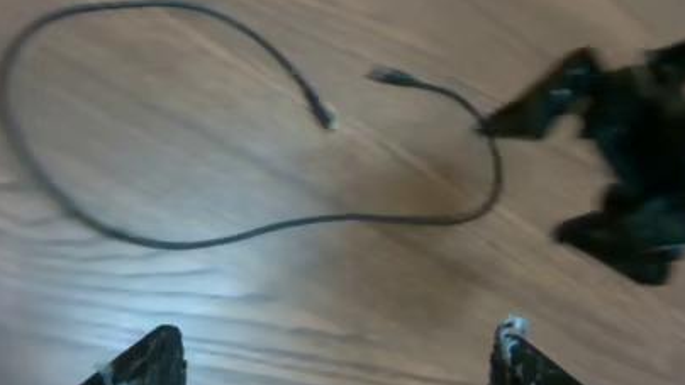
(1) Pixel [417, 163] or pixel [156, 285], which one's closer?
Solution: pixel [156, 285]
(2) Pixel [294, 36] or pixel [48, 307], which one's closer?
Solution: pixel [48, 307]
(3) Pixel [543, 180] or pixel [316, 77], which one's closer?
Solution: pixel [316, 77]
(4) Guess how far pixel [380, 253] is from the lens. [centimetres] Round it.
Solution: 44
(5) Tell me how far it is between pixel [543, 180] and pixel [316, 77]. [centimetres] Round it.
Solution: 26
